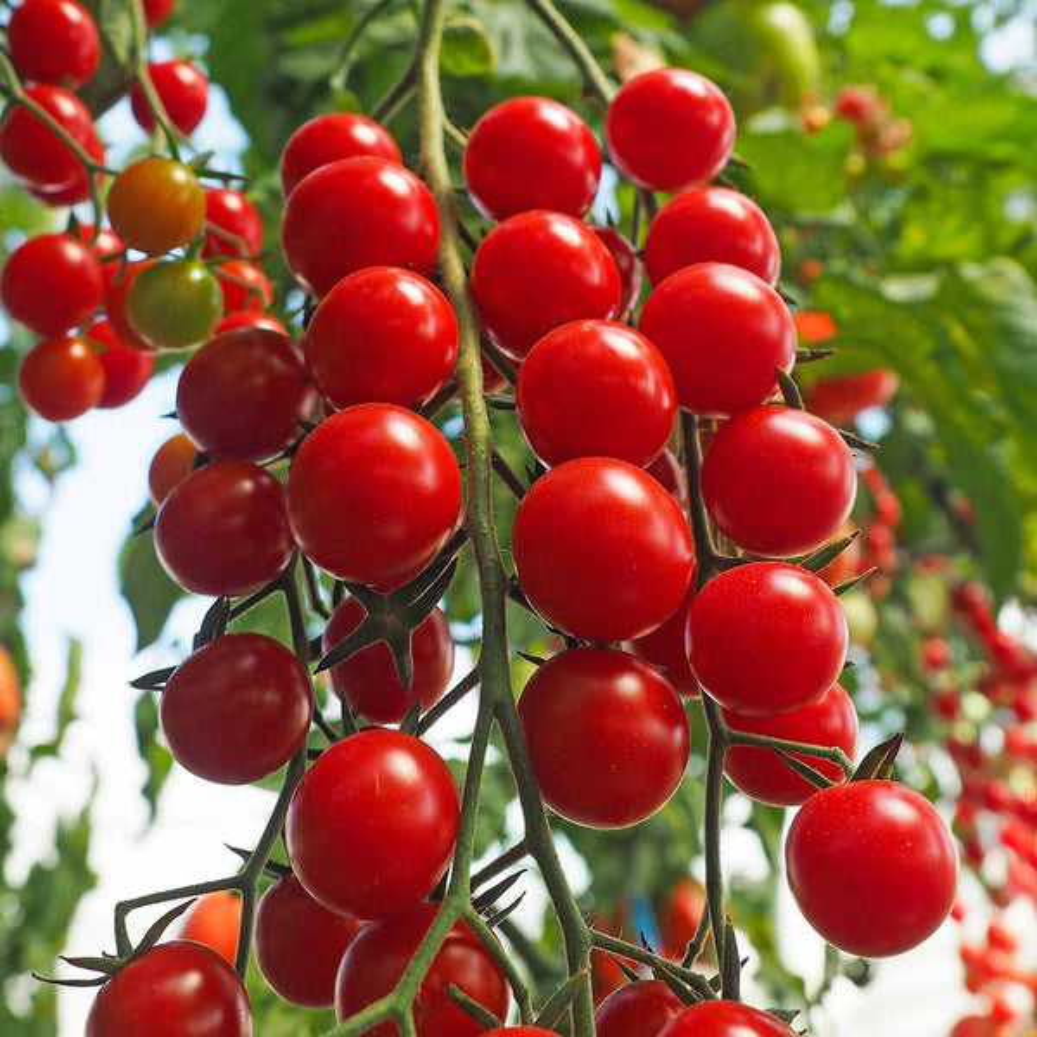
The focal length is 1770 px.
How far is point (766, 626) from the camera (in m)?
0.28
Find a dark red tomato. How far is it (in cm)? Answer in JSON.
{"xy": [374, 823], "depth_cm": 26.1}
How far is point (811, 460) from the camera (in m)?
0.30
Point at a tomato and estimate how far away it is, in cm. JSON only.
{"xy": [374, 493], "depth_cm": 28.0}
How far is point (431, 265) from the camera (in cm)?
34.5
